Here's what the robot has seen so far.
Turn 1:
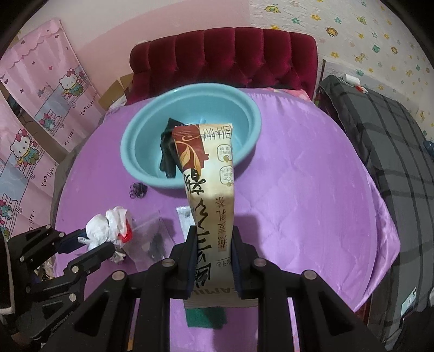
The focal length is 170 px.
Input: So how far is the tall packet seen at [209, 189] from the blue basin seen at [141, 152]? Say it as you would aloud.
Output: Twenty-seven centimetres.
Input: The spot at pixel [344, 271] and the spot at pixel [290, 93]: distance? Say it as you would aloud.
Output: Fifty-three centimetres.
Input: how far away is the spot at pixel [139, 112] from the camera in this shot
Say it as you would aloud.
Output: Thirty-two centimetres.
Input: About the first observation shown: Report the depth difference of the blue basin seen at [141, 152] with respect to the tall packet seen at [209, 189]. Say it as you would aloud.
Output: Twenty centimetres.
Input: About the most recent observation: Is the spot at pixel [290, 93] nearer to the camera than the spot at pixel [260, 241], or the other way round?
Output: The spot at pixel [260, 241].
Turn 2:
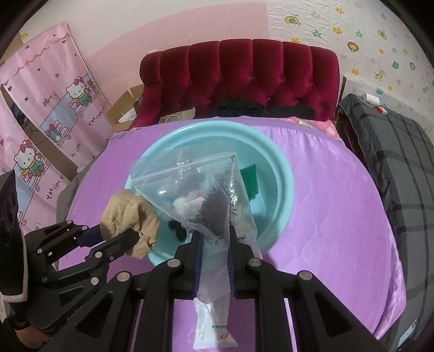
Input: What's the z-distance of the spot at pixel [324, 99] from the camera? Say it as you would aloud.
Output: Seventy-three centimetres.
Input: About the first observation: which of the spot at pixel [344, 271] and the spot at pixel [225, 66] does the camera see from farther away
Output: The spot at pixel [225, 66].
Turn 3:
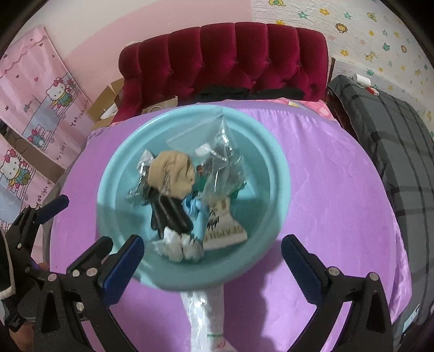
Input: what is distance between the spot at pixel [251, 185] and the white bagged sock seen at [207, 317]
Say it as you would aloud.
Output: Twenty-two centimetres.
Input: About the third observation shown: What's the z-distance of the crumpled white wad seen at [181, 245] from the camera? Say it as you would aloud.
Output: Twenty-two centimetres.
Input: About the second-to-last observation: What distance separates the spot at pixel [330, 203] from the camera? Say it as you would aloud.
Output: Twenty-seven centimetres.
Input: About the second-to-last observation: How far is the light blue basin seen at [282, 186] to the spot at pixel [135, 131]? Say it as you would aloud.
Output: Forty-seven centimetres.
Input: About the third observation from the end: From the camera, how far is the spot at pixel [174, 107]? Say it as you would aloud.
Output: Thirty-six centimetres.
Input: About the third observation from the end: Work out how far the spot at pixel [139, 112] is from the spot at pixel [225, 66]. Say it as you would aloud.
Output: Seventy-nine centimetres.
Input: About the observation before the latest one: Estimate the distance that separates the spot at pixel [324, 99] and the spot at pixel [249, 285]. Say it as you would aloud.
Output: One hundred eight centimetres.
